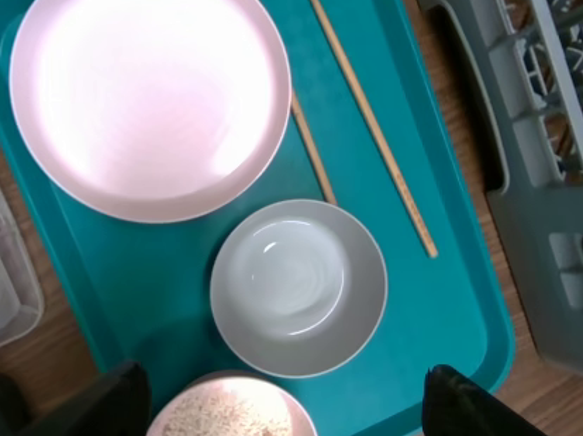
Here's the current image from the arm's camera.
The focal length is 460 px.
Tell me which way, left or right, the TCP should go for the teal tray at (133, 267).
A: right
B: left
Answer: B
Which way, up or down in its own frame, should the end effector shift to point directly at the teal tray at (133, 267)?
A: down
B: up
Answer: A
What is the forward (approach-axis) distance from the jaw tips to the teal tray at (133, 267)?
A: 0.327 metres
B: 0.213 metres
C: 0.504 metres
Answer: B
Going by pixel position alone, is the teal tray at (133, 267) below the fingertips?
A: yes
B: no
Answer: B
